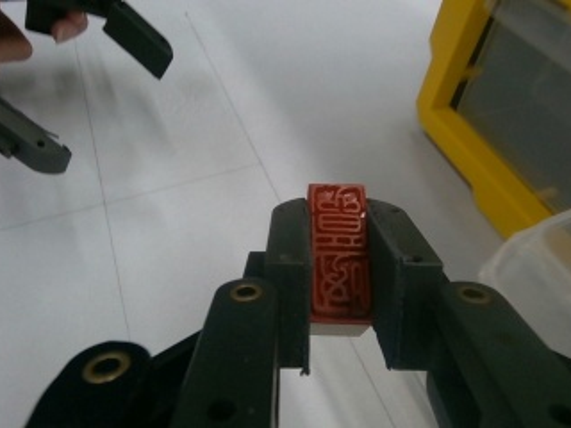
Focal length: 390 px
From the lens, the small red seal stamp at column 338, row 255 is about 9.3 centimetres away.
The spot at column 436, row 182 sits 24.0 centimetres from the camera.
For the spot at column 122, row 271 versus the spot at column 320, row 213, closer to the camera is the spot at column 320, row 213.
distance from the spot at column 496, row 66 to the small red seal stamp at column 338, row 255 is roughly 17.8 centimetres
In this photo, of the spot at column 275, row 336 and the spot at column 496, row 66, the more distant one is the spot at column 496, row 66.
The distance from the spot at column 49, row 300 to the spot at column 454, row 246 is 20.7 centimetres.
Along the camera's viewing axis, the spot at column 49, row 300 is 18.5 centimetres out.
